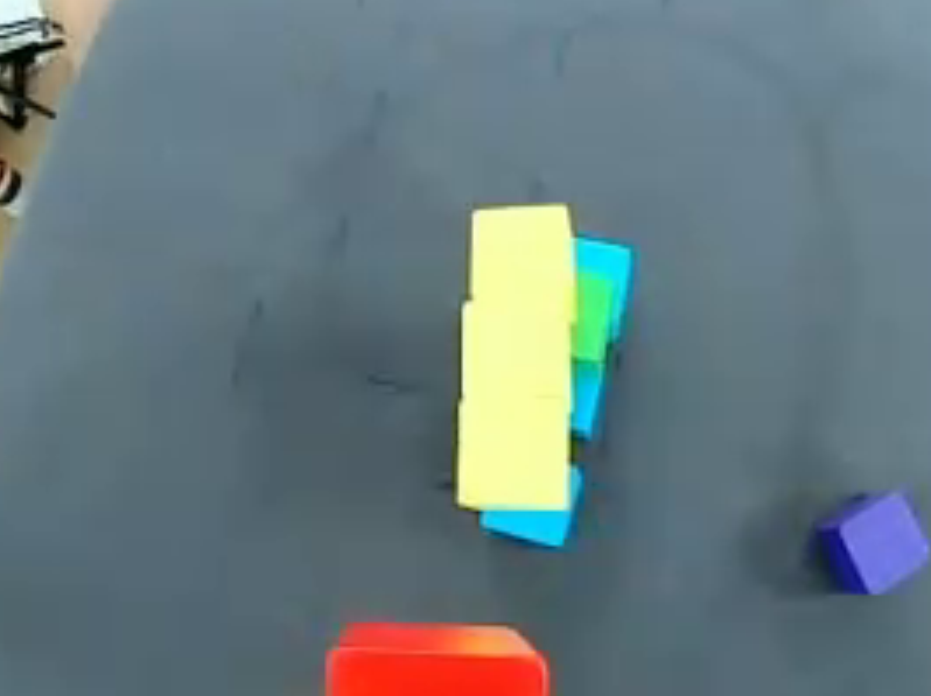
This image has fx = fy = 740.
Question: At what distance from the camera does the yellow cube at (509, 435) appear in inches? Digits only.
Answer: 8.3

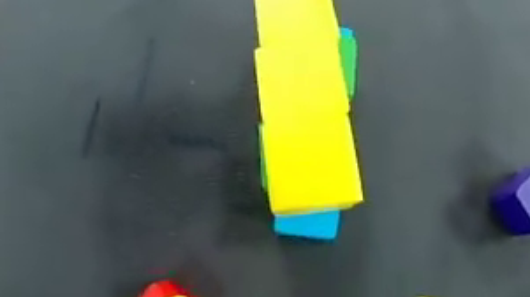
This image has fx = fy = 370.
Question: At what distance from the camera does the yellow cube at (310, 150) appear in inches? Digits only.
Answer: 4.9

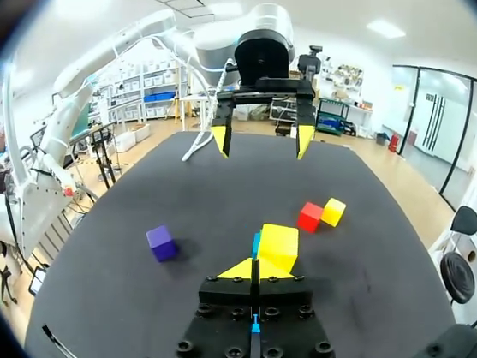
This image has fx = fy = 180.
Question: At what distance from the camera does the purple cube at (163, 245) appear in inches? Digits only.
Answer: 7.4

